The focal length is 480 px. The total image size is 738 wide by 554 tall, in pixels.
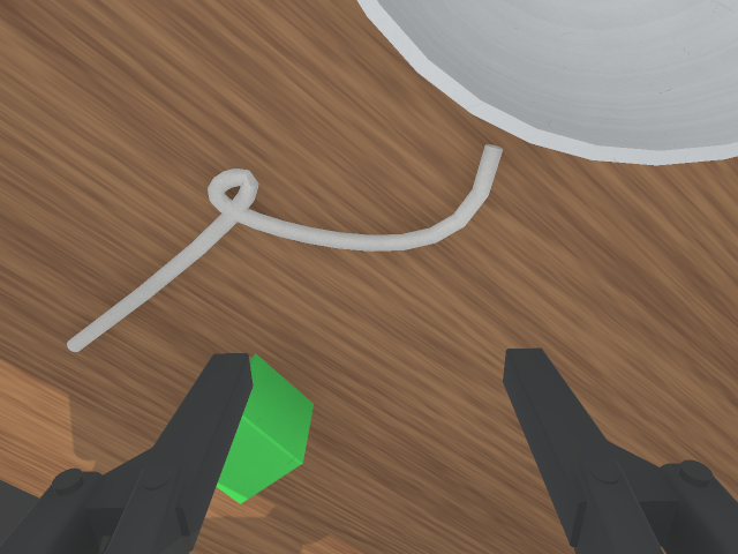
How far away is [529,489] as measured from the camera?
0.712 ft

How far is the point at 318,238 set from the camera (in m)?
0.160

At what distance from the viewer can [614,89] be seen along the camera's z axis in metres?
0.116

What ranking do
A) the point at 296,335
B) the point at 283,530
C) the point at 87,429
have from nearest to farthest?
the point at 296,335 → the point at 87,429 → the point at 283,530

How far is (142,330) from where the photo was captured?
184 mm

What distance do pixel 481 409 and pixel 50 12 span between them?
198 mm

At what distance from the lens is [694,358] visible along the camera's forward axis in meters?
0.185

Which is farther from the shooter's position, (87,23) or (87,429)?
(87,429)

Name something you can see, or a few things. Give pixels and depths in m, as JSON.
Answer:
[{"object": "cube", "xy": [266, 434], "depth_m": 0.164}]

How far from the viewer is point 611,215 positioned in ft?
0.527

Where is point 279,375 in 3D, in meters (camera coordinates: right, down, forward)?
(-0.035, 0.039, 0.190)

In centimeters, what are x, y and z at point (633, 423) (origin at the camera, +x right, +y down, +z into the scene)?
(10.9, 6.0, 19.9)

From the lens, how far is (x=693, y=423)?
0.198 m

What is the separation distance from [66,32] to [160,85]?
0.029 m

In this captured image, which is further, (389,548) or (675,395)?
(389,548)

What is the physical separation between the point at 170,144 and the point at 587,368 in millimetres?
171

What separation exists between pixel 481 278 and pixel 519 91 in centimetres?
7.6

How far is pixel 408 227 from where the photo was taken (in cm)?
16.4
